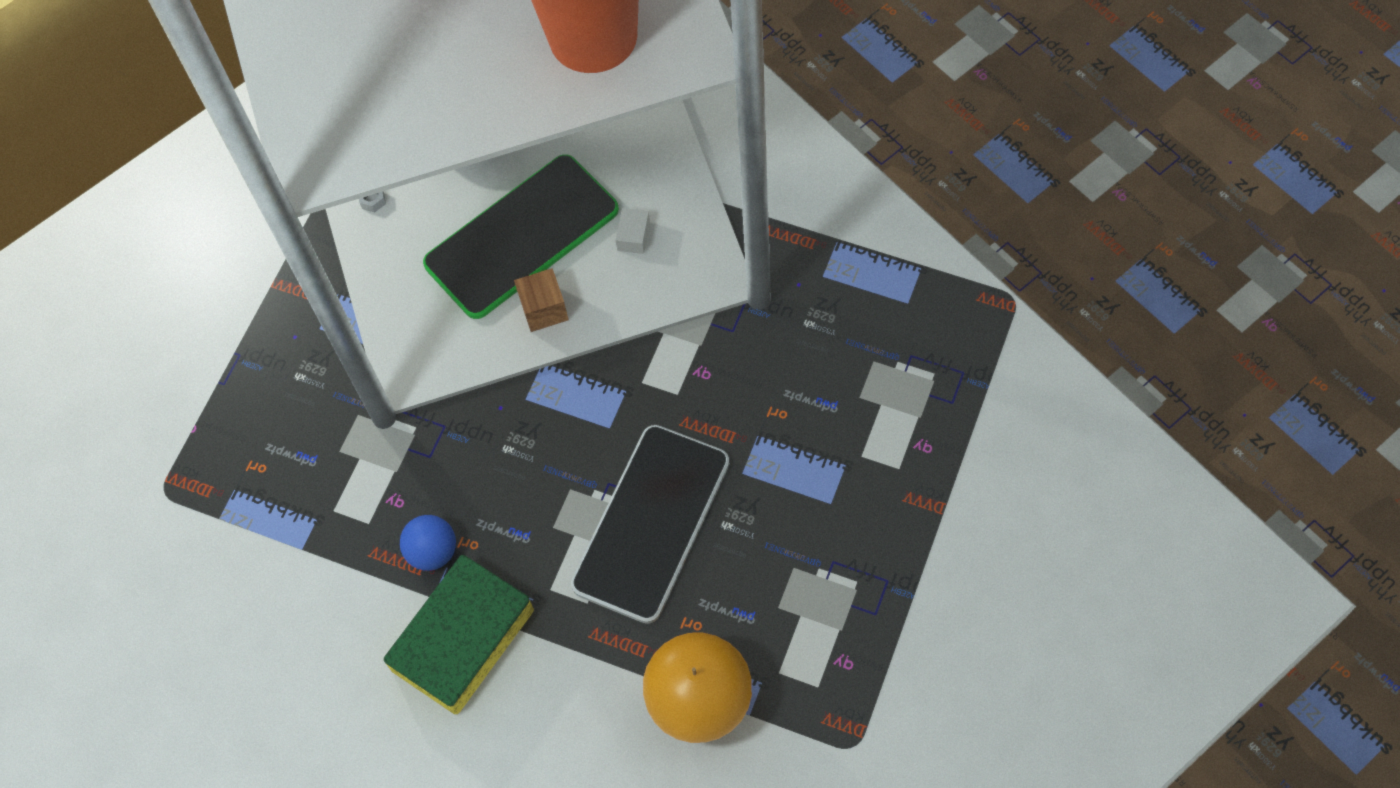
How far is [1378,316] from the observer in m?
2.059

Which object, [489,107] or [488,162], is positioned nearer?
[489,107]

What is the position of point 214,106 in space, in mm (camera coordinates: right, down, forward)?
(-260, -154, 957)

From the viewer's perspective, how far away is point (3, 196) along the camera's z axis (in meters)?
1.539

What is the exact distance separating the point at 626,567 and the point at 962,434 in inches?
10.49

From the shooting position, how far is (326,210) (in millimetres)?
1423

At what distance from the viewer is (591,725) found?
124.3 centimetres

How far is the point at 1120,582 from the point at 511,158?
577 millimetres

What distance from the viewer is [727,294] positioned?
4.505 ft

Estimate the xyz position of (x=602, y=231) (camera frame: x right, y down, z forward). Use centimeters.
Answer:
(-7.6, -12.7, 140.2)

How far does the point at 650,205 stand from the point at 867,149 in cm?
82.9

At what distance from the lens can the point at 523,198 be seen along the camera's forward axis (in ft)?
4.622

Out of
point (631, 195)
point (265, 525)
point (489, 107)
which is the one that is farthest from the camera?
point (631, 195)

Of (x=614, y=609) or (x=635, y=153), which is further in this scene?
(x=635, y=153)

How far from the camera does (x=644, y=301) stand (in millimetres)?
1374

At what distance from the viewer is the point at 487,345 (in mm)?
1365

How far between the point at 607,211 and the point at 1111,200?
936 mm
